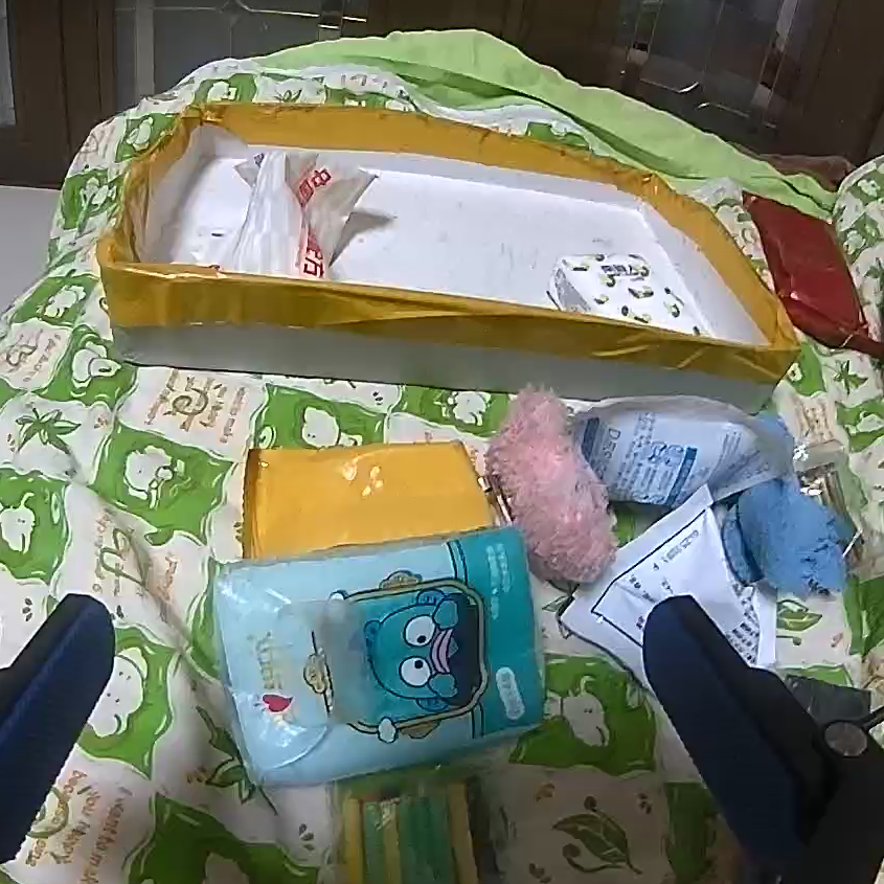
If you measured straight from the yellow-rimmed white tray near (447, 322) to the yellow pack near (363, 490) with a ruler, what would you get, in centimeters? 6.9 centimeters.
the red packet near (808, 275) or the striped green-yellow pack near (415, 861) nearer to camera The striped green-yellow pack.
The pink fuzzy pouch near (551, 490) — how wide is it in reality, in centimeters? 2.7 centimeters.
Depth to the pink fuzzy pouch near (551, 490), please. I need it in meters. 0.175 meters.
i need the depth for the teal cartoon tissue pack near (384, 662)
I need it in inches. 5.6 inches.
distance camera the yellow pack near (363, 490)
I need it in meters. 0.187 meters.
